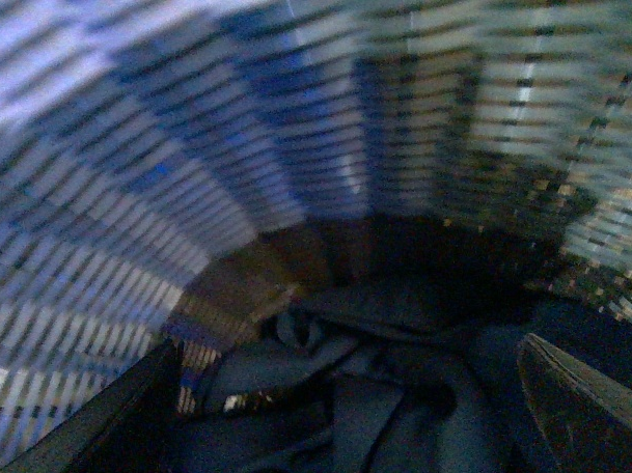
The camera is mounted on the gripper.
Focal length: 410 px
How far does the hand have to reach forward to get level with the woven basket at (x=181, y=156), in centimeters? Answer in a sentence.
The forward offset of the woven basket at (x=181, y=156) from the gripper's fingertips along the gripper's axis is 10.2 cm.
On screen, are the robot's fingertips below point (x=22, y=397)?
No.
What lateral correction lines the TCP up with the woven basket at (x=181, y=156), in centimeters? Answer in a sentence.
The TCP must translate sideways to align with the woven basket at (x=181, y=156), by 6.2 cm left.
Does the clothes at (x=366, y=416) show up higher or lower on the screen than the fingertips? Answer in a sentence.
In the image, the clothes at (x=366, y=416) appears lower than the fingertips.
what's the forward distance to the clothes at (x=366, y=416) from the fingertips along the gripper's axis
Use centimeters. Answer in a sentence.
The gripper's remaining advance to be level with the clothes at (x=366, y=416) is 8.5 cm.
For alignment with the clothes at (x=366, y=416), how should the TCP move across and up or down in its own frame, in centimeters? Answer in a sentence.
The in-plane displacement from the gripper axis to the clothes at (x=366, y=416) amounts to 2.8 cm right and 13.3 cm down.
